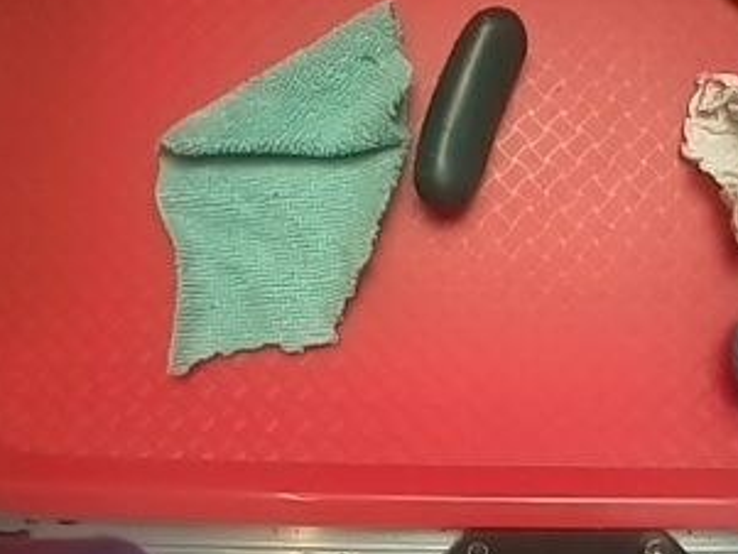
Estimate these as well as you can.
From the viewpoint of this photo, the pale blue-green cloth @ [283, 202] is 273 mm away.
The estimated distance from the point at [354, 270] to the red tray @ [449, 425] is 59 mm.
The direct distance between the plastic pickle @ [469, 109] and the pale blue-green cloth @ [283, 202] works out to 69 mm.
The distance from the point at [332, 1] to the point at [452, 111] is 64 mm.
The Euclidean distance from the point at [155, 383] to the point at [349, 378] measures 65 mm.
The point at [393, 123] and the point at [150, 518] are 150 mm apart.
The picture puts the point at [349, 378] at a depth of 268 mm.
